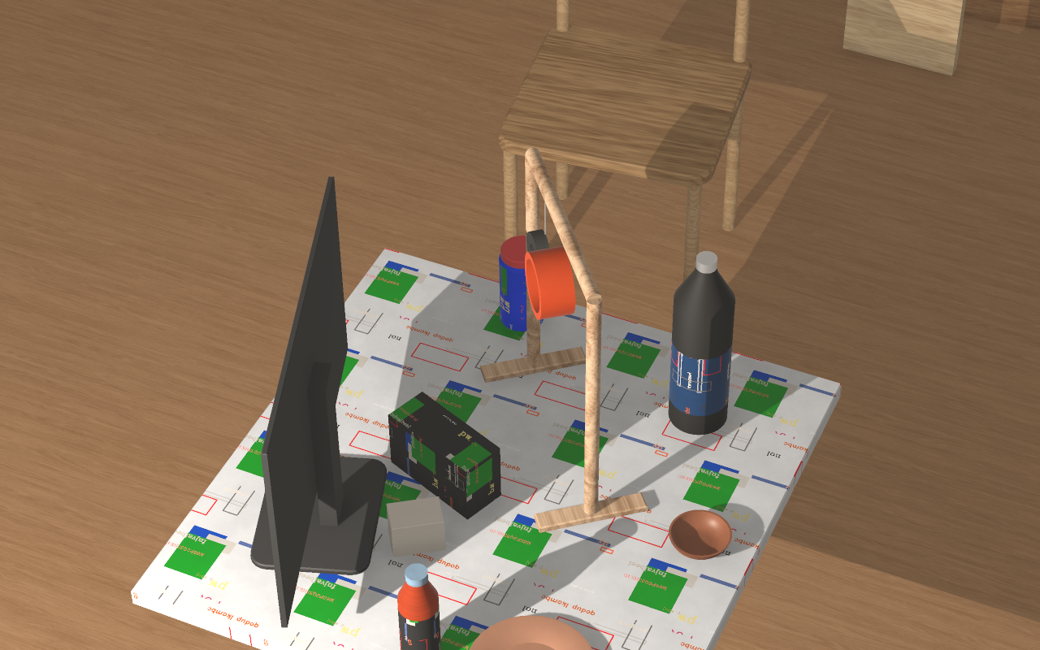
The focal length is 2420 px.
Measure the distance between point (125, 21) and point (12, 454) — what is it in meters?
1.456

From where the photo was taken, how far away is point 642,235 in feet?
17.361

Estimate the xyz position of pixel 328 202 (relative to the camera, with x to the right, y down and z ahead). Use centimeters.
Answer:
(-26.5, -16.9, 335.0)

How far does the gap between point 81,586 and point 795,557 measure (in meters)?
1.354

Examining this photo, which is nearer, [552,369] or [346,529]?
[346,529]

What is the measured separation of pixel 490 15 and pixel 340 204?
0.780m

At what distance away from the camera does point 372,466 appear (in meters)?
3.523

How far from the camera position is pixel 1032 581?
4.559m

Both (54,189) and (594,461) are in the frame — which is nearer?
(594,461)

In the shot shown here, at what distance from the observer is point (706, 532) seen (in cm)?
343.1

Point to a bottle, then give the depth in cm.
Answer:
(701,349), 345.8 cm

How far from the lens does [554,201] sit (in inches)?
130.11

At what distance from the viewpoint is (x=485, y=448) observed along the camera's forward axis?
11.233 ft

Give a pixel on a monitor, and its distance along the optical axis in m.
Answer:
(304,441), 3.267 m

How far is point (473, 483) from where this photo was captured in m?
3.420

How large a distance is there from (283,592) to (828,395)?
3.067ft

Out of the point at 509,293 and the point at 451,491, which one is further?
the point at 509,293

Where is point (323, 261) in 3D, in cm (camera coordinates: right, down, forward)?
(-27.1, -8.8, 333.8)

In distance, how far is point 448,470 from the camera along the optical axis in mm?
3426
